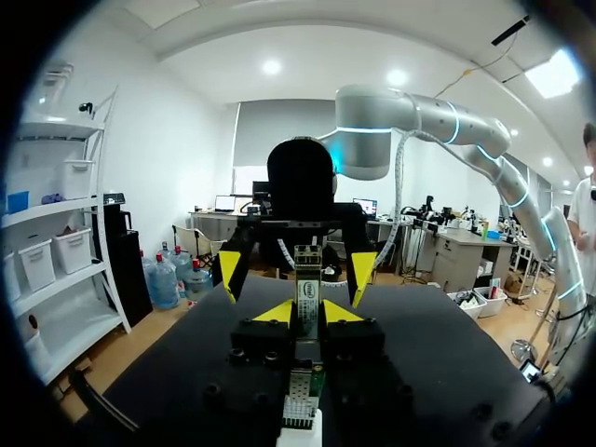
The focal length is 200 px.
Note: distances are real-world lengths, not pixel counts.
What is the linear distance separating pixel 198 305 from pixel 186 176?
241.2cm

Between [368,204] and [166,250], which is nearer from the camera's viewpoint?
[166,250]

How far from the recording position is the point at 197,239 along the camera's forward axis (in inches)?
68.21

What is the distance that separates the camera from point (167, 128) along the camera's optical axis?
5.365 feet

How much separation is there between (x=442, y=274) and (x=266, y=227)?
2044 millimetres

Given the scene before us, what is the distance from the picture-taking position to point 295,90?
7.839 feet

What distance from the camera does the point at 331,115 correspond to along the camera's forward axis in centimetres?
268.1

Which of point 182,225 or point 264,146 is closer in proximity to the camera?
point 182,225

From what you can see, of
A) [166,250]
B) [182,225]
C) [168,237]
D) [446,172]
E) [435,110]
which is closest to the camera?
[435,110]

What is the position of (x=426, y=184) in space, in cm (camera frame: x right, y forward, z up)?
(186.6, 262.3, 67.4)

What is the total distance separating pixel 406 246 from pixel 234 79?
3.264 metres

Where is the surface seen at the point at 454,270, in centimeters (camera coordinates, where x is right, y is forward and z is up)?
(139.8, 143.8, -40.5)

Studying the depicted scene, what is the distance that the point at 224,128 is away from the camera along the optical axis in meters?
2.859

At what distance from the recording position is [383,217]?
101.73 inches

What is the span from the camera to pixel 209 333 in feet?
0.993

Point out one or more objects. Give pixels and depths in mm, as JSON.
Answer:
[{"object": "optical module", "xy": [307, 291], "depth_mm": 101}]

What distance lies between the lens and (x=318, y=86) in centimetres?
222.7

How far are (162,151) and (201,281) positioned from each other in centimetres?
157.8
